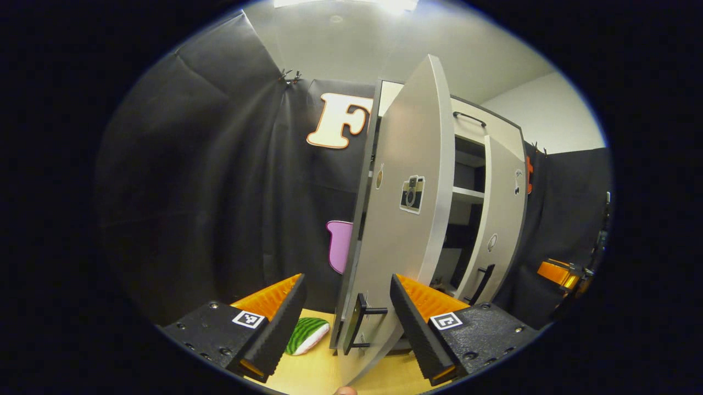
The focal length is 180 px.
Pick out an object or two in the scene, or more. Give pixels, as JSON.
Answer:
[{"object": "wooden floor", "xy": [313, 373]}]

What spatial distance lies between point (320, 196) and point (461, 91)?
1961 millimetres

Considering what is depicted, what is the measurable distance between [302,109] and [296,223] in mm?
603

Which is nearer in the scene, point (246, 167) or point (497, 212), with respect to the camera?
point (497, 212)

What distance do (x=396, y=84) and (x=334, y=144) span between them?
0.395 m

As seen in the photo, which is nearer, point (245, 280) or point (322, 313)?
point (245, 280)

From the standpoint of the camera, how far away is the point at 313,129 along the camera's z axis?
71.7cm

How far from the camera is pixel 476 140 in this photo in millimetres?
368

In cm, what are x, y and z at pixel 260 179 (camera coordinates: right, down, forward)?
(-37.8, -8.4, 65.1)

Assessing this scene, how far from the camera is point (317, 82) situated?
717 mm

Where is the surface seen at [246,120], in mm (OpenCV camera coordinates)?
(-368, -300, 476)

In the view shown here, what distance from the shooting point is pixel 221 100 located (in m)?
0.320

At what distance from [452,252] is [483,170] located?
419 mm

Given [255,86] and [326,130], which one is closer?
[255,86]

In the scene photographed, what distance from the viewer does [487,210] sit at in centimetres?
17.3

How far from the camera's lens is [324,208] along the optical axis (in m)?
0.751

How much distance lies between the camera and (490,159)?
0.173 meters

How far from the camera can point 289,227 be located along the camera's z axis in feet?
2.477
